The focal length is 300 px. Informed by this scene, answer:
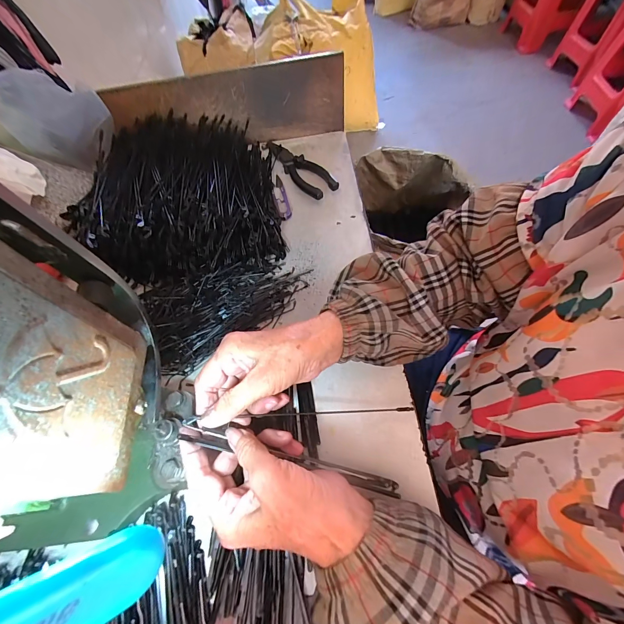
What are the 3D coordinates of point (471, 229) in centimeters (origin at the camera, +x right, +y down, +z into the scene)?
(14.8, -7.6, 27.8)

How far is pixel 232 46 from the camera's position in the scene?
1.129 meters

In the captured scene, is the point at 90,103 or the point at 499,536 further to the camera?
the point at 90,103

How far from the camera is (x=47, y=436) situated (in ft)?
0.393

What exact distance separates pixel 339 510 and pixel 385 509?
0.037 m

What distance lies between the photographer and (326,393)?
1.045 ft

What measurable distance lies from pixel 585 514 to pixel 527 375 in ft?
0.293

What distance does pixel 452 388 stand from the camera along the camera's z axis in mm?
361

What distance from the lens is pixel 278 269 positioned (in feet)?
1.318

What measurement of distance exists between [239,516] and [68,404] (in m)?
0.138

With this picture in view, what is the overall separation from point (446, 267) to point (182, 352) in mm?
301

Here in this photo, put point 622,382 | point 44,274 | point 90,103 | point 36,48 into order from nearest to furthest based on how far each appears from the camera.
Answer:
point 44,274, point 622,382, point 90,103, point 36,48

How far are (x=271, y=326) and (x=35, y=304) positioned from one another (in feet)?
0.827

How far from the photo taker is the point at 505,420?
0.263m

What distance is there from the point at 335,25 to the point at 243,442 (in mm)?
2115

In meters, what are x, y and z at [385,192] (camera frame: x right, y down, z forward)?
(0.201, -0.326, 0.819)

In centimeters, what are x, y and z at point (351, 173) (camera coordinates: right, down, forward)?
(6.3, -22.3, 48.3)

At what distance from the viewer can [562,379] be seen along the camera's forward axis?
20.7 cm

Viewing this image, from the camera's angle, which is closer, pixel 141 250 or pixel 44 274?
pixel 44 274

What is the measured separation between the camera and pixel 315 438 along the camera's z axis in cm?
29.8

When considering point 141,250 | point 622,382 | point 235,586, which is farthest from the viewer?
point 141,250

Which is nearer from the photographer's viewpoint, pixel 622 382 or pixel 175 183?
pixel 622 382

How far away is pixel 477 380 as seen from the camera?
11.88 inches
